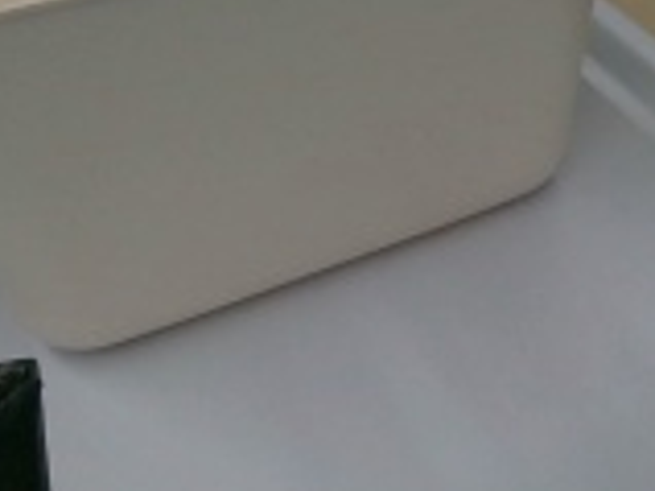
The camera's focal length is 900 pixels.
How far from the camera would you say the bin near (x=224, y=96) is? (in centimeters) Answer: 28.7 centimeters or so.
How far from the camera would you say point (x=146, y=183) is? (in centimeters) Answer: 29.8 centimeters or so.
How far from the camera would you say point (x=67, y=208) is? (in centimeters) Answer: 29.3 centimeters or so.
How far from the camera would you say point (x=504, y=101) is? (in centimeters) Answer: 34.0 centimeters or so.
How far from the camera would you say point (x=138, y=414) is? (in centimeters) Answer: 32.6 centimeters or so.
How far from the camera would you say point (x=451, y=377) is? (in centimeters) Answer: 32.5 centimeters or so.
